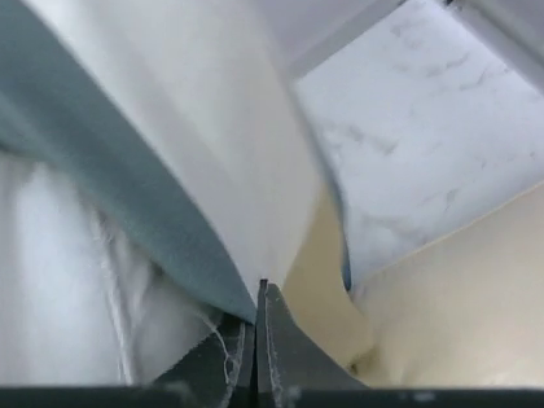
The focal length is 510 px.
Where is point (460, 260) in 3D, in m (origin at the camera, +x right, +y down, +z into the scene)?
(0.124, 0.038, 0.334)

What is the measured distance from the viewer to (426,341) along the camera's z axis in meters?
0.317

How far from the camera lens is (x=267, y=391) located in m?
0.074

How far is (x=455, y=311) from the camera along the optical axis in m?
0.316

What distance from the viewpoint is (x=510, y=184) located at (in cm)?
41.5

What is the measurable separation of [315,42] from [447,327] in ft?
1.101

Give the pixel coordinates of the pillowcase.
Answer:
[83,134]

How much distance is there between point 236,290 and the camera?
0.407ft

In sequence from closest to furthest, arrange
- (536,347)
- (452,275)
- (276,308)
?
(276,308) < (536,347) < (452,275)

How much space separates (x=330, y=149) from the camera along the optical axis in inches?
19.35

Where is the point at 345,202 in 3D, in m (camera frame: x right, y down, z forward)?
(0.066, -0.001, 0.463)

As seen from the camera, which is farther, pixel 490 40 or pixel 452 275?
pixel 490 40

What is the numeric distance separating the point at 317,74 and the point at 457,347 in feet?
1.063

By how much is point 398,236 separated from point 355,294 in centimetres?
9.1

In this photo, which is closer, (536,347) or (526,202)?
(536,347)

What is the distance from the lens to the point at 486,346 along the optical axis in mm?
299

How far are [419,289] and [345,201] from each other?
0.143 meters

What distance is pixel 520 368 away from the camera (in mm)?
288
